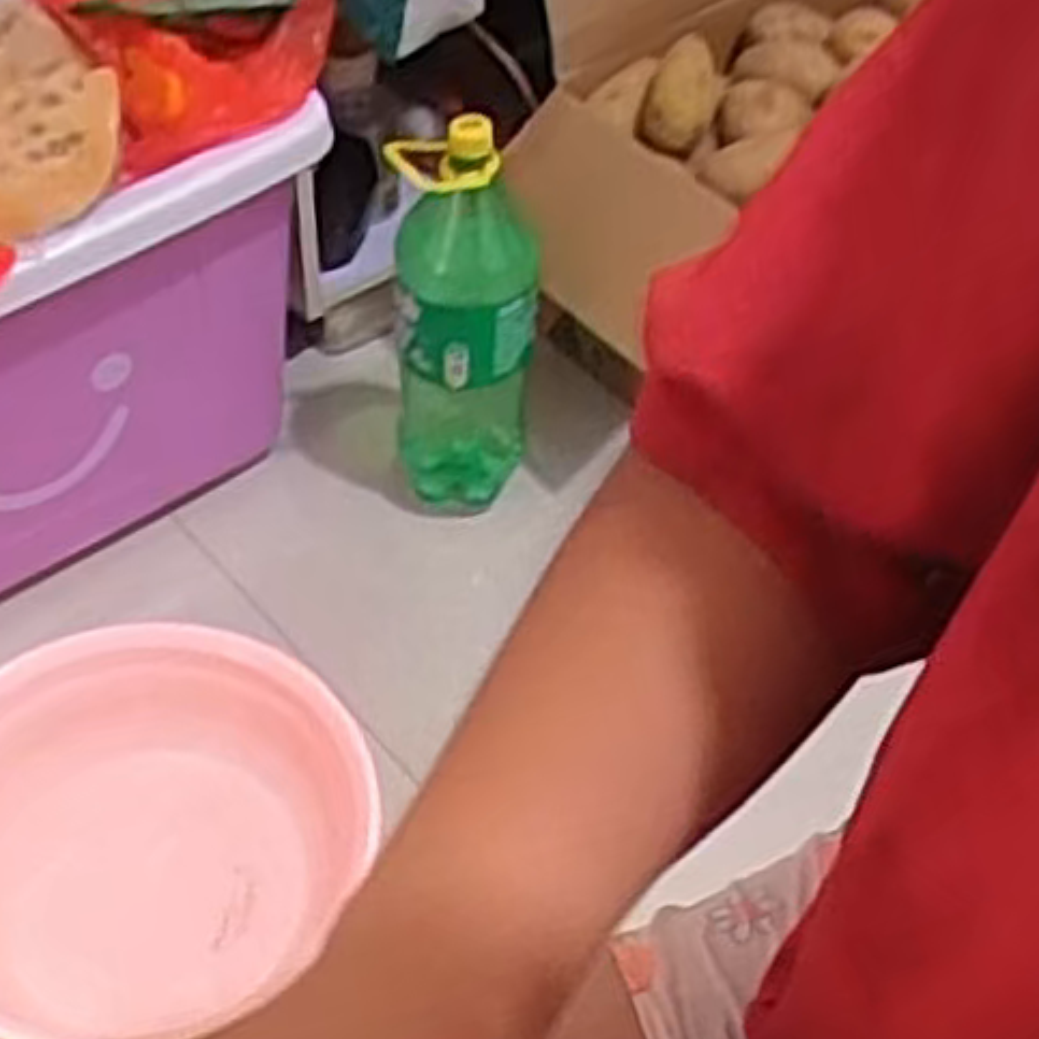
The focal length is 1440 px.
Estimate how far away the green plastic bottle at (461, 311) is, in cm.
108.5
